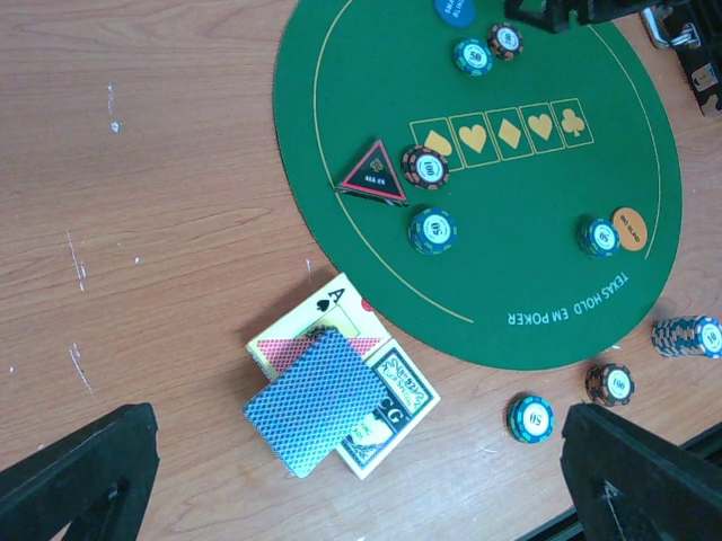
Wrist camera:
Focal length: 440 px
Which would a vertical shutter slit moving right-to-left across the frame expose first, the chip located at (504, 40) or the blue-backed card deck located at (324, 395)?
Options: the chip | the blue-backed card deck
the chip
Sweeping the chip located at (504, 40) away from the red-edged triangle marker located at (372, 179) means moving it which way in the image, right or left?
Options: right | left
right
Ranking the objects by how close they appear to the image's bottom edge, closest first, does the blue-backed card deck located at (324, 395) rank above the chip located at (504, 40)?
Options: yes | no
yes
